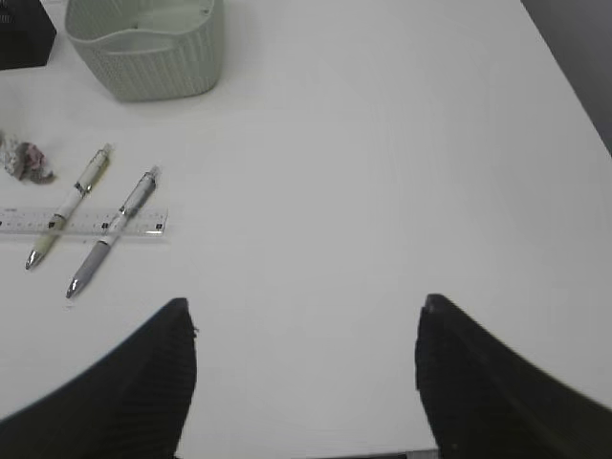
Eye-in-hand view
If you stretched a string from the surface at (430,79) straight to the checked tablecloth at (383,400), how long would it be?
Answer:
not in view
Which is closer to where the photo was taken from, the surface at (417,16) or the surface at (171,49)?
Answer:
the surface at (171,49)
Give the pixel coordinates of the basket.
Answer:
(148,43)
If you measured straight from the surface at (428,252) to the surface at (597,159) with a ruler, what would you get?
Answer:
20 cm
